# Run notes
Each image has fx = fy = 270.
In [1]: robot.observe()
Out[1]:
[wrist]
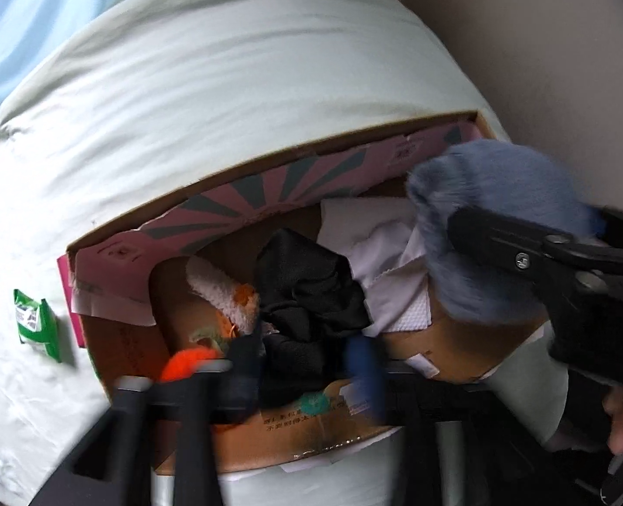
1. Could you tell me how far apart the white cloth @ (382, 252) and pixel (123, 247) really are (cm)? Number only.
20.7
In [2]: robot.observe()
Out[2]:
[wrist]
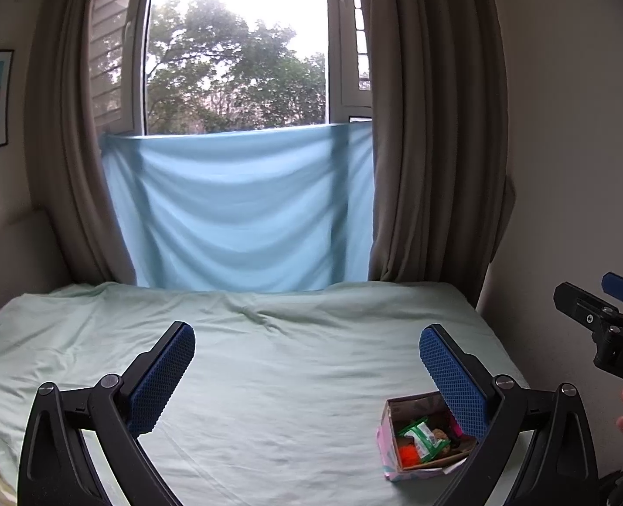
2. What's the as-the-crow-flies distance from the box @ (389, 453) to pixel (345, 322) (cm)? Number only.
51.7
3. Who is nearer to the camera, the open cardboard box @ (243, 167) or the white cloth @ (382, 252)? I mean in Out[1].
open cardboard box
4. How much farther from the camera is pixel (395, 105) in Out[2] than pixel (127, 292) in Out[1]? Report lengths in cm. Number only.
58.2
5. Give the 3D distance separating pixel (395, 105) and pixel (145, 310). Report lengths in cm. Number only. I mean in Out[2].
124.5
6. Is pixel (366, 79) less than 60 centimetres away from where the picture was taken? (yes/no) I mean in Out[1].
yes
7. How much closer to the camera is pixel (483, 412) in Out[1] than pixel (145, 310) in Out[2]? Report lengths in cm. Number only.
90.4
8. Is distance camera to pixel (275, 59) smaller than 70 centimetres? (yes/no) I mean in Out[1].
yes
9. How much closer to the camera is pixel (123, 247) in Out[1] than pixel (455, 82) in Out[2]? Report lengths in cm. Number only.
55.7
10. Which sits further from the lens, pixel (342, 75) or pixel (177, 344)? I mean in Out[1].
pixel (342, 75)
